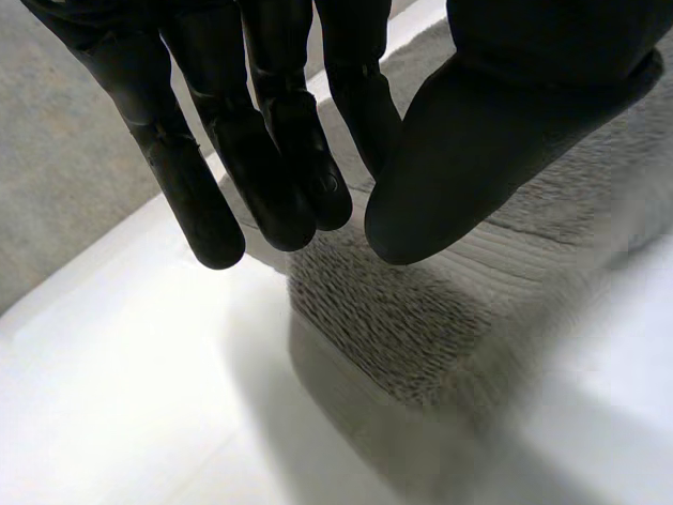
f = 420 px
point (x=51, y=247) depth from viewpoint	59.2 centimeters
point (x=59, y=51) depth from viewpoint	54.0 centimeters
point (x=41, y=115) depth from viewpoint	54.7 centimeters
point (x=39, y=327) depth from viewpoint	43.7 centimeters
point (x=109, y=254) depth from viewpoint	50.2 centimeters
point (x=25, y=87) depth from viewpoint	53.2 centimeters
